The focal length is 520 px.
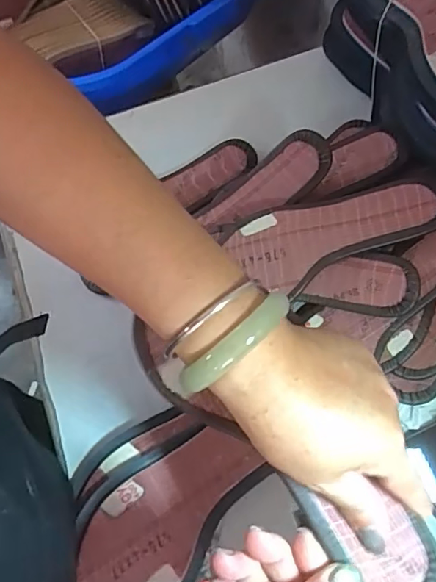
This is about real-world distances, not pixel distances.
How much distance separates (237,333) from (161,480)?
26.4cm

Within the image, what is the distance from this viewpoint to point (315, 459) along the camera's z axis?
25.6 centimetres

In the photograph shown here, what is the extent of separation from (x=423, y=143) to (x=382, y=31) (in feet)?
0.423

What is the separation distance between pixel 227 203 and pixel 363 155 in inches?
5.73

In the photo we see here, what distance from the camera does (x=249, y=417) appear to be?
25.6cm

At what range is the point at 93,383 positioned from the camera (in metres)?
0.532

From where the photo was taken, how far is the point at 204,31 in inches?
27.64

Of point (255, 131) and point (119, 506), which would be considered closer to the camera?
point (119, 506)

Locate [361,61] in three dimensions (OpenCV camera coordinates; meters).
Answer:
(0.161, -0.257, 0.564)

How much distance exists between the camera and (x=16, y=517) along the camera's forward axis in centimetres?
29.4

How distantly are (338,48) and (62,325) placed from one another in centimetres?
43.8

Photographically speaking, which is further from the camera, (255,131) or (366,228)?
(255,131)

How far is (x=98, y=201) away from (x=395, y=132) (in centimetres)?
36.0

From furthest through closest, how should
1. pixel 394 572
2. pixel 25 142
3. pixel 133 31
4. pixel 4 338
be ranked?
pixel 133 31
pixel 4 338
pixel 394 572
pixel 25 142

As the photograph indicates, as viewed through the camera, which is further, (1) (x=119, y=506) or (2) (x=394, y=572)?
(1) (x=119, y=506)

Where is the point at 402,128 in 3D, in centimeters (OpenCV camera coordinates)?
(18.1, -15.8, 49.3)

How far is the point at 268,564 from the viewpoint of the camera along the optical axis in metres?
0.296

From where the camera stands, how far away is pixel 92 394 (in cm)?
52.9

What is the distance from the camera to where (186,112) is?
0.635 m

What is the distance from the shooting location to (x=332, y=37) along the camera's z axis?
591 mm

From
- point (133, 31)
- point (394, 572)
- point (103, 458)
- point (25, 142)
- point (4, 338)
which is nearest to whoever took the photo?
point (25, 142)

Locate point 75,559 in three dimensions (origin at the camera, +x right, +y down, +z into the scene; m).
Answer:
(-0.116, 0.220, 0.452)

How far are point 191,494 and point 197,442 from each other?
0.042 meters
